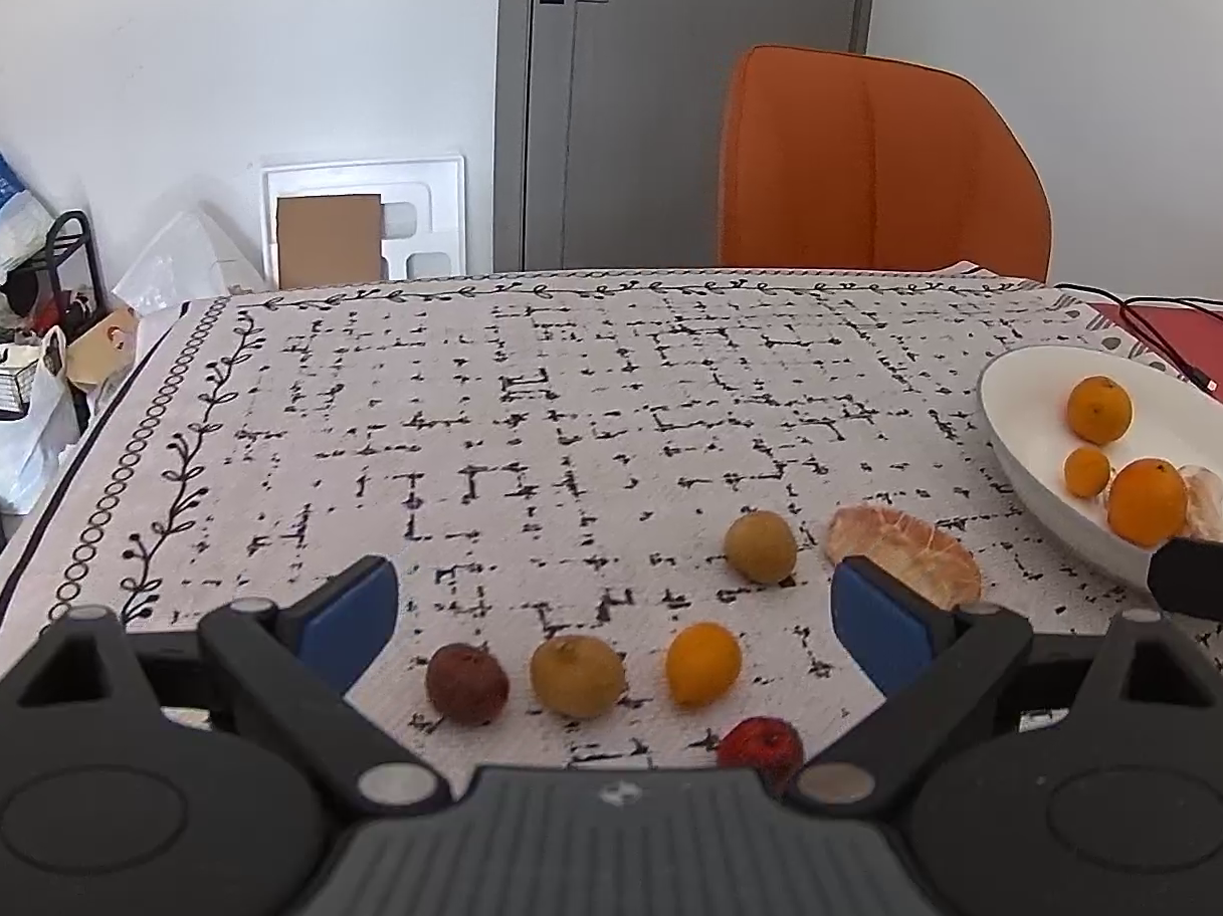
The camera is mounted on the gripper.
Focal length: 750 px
Turned a quarter turn counterclockwise, would the brown longan sit above the dark lychee in the picture?
A) no B) yes
B)
Which direction, right or left from the camera's perspective, does the brown longan travel if someone pushes it directly away from the dark lychee?
A) right B) left
A)
